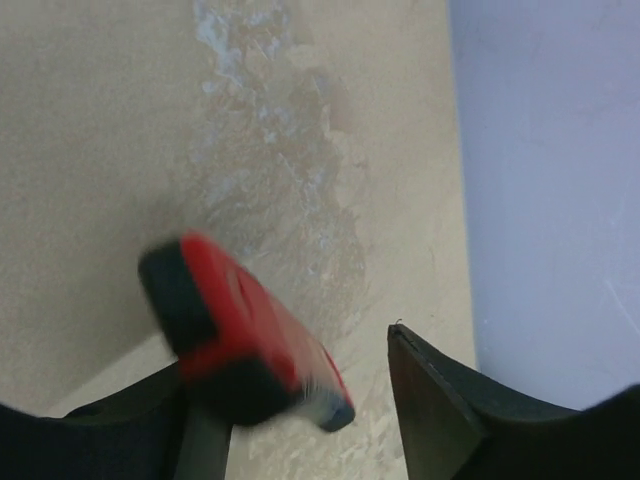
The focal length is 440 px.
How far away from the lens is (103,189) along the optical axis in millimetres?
133

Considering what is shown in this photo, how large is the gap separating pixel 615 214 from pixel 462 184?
0.10m

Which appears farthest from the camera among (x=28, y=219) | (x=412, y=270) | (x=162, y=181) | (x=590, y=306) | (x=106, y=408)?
(x=590, y=306)

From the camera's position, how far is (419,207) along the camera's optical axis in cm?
26.2

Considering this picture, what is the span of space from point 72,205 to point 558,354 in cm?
39.1

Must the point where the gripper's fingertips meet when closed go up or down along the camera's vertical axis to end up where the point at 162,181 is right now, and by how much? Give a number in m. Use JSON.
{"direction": "up", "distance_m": 0.048}

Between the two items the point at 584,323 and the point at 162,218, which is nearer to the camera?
the point at 162,218

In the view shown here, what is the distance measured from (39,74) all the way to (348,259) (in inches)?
5.88

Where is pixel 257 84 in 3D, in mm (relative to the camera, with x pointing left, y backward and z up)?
(24, -165, 59)

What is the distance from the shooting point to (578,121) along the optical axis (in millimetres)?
275

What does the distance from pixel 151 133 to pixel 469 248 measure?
0.27 metres

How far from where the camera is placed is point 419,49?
0.768 feet

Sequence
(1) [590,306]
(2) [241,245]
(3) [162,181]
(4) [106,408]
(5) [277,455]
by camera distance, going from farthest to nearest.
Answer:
1. (1) [590,306]
2. (5) [277,455]
3. (2) [241,245]
4. (3) [162,181]
5. (4) [106,408]

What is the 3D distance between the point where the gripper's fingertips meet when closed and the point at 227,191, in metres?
0.06

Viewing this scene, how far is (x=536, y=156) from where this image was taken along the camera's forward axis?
11.94 inches

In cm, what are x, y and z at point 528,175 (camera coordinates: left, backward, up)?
(-15.1, -31.4, 4.7)

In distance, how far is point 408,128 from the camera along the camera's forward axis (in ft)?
0.79

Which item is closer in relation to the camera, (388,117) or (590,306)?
(388,117)

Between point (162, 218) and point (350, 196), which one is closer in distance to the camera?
point (162, 218)

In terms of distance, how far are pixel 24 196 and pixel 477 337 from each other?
0.38 m

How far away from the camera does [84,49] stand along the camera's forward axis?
4.81 inches

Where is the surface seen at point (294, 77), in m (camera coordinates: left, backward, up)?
(0.010, -0.177, 0.066)

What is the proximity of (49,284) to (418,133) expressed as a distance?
196 millimetres

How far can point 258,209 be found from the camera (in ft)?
0.58

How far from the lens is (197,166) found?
153 mm

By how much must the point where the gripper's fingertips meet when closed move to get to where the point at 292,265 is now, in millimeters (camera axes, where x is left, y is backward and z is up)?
(11, -48, 17)

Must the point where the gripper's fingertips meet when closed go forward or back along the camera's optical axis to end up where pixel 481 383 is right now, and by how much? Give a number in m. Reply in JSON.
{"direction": "back", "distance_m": 0.058}
